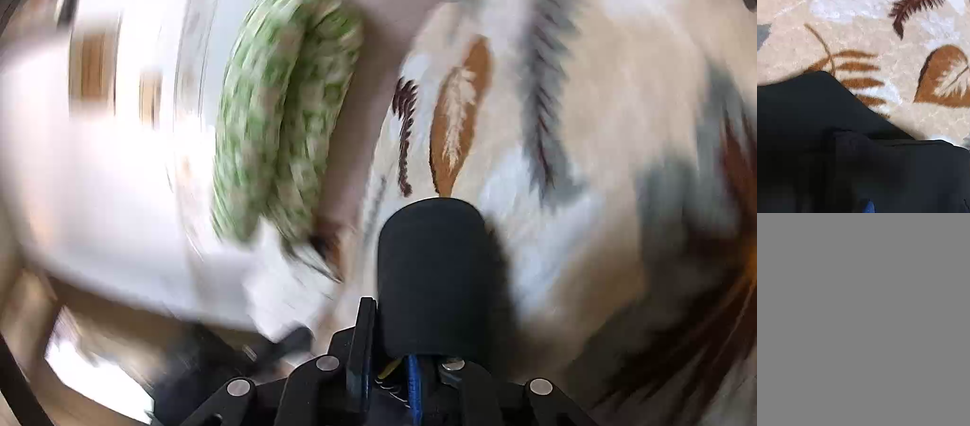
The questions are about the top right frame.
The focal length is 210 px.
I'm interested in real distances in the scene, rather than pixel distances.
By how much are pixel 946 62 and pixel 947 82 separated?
0.033 meters

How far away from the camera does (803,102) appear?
6.07 inches

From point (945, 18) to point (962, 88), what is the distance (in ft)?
0.429

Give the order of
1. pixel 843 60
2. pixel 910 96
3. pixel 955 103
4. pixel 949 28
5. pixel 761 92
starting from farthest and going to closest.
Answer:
pixel 949 28
pixel 955 103
pixel 910 96
pixel 843 60
pixel 761 92

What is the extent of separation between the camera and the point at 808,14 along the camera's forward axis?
0.195 m

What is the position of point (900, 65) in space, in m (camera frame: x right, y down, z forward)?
(0.042, -0.049, 0.239)

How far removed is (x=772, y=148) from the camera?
0.140 meters

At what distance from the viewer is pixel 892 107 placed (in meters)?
0.221

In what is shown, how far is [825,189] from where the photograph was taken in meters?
0.151

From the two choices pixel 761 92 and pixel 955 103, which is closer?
pixel 761 92

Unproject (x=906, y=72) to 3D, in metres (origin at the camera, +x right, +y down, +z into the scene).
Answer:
(0.050, -0.041, 0.241)

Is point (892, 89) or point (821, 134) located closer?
point (821, 134)

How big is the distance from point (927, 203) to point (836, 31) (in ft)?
0.636

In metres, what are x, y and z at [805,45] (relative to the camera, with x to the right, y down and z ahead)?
(-0.058, -0.059, 0.188)

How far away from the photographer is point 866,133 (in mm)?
182

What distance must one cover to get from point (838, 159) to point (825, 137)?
0.021 m

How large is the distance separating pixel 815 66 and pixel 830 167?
93mm

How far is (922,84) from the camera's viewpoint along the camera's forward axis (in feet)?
0.820

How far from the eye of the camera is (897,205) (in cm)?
16.0

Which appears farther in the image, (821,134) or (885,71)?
(885,71)

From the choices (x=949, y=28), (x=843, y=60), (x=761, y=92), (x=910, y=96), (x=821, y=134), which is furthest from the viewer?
(x=949, y=28)

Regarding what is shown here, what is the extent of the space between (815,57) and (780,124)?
0.248ft

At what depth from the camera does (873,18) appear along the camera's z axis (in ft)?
0.769
